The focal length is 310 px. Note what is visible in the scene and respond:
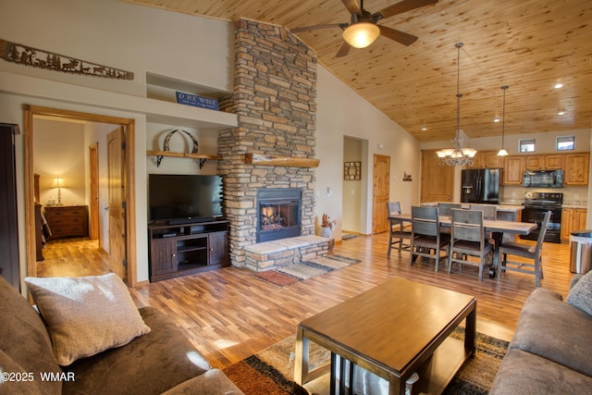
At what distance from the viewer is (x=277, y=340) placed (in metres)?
2.63

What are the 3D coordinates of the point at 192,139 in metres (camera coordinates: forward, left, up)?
(4.91, 1.65, 0.93)

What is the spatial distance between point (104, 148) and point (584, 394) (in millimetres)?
6426

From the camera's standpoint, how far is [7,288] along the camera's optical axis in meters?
1.42

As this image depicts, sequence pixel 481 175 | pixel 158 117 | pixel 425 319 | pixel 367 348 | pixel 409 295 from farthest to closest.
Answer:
pixel 481 175, pixel 158 117, pixel 409 295, pixel 425 319, pixel 367 348

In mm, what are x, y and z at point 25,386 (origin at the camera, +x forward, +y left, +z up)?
(952, 841, -586)

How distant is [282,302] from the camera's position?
3.47 meters

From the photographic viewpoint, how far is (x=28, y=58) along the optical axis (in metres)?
3.09

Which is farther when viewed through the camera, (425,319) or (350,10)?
(350,10)

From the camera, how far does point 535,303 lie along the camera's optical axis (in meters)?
2.22

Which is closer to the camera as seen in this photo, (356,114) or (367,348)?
(367,348)

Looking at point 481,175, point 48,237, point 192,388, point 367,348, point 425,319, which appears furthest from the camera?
point 481,175

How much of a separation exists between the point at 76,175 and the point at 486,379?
27.9 ft

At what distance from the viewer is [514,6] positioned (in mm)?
3883

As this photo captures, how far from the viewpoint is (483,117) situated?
7176mm

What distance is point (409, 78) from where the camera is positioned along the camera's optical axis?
6051mm

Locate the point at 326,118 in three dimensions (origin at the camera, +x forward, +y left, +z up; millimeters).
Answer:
(6387, -627, 1640)

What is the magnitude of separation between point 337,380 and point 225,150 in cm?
389

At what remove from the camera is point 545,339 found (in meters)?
1.76

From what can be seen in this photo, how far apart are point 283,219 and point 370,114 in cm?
372

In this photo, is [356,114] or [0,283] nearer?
[0,283]

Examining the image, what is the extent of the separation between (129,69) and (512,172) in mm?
8562

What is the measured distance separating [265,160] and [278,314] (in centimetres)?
248
